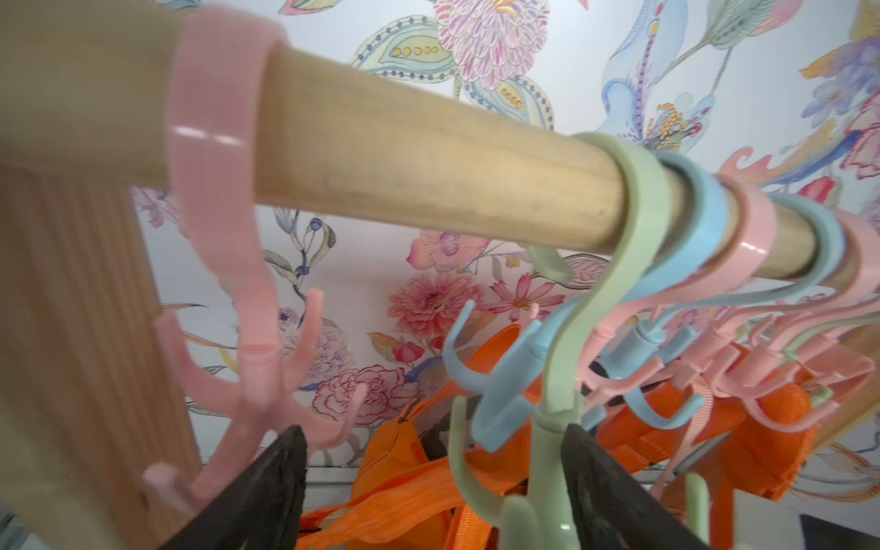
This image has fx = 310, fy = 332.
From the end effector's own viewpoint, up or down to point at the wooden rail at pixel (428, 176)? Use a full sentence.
In the camera picture, the jaws need to travel toward the wooden rail at pixel (428, 176) by going up.
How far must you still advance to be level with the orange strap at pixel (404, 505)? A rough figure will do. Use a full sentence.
Along where the gripper points, the separation between its tips and the orange strap at pixel (404, 505) is 2 cm.
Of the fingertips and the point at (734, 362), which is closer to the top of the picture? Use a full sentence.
The point at (734, 362) is closer to the top edge than the fingertips.
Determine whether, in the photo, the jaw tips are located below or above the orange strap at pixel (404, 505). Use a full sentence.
The jaw tips appear above the orange strap at pixel (404, 505) in the photo.
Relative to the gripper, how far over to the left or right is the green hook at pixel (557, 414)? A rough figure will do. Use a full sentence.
Measured left/right from the fingertips, the green hook at pixel (557, 414) sits 4 cm to the right.
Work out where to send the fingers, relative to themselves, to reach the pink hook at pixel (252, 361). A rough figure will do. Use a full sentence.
Seen from the gripper's frame, the fingertips reach the pink hook at pixel (252, 361) by moving 5 cm to the left, 3 cm up and 0 cm forward.
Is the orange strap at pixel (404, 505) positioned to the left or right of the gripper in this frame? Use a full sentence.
For alignment with the orange strap at pixel (404, 505), the direction of travel is left.
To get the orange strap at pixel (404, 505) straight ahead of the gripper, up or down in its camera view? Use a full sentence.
Per the wrist feed, pointing the jaws at the orange strap at pixel (404, 505) needs a move down.
